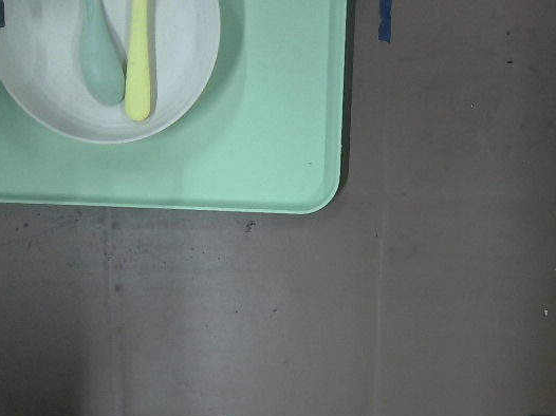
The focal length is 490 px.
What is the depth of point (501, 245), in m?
0.44
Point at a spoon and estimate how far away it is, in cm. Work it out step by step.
Position in the image: (99, 58)
Edge pixels: (80, 56), (115, 49)
Apparent size = √((115 − 80)² + (56 − 49)²) = 36 px
Actual size ≈ 3.1 cm
Distance = focal length × actual size ÷ apparent size = 490 × 3.1 ÷ 36 = 42.2 cm
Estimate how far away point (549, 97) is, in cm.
42.0
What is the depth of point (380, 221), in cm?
44.0
